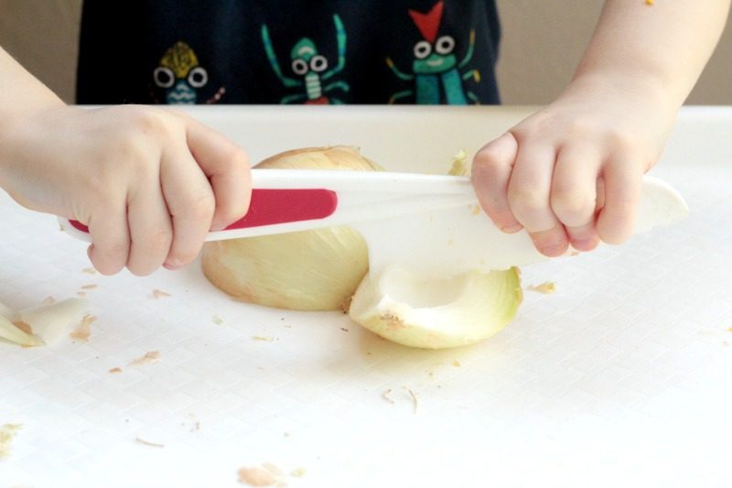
Q1. How far does the red knife handle extend at its longest? Round it.
A1. 11 centimetres

Q2. Work out how far the red knife handle is from the camera's viewpoint. Round it.
A2. 66 centimetres

